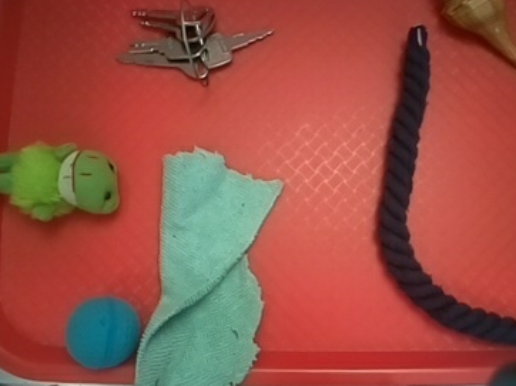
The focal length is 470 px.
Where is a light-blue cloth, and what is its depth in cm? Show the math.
Position in the image: (210, 281)
Endpoints: (161, 283), (261, 297)
Apparent span = sqrt((261 - 161)**2 + (297 - 283)**2) = 101 px
Actual span ~ 5.7 cm
Distance = focal length * actual span / apparent span = 470 * 5.7 / 101 = 26.5 cm
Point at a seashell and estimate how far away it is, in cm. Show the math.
Position in the image: (486, 20)
Endpoints: (479, 35), (502, 1)
Apparent span = sqrt((502 - 479)**2 + (35 - 1)**2) = 41 px
Actual span ~ 2.3 cm
Distance = focal length * actual span / apparent span = 470 * 2.3 / 41 = 26.4 cm
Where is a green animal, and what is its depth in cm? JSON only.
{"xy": [52, 180], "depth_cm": 25.2}
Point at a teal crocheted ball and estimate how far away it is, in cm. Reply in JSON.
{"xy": [103, 329], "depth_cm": 24.5}
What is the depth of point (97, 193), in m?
0.26
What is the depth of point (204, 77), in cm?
28.4
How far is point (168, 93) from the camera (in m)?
0.28
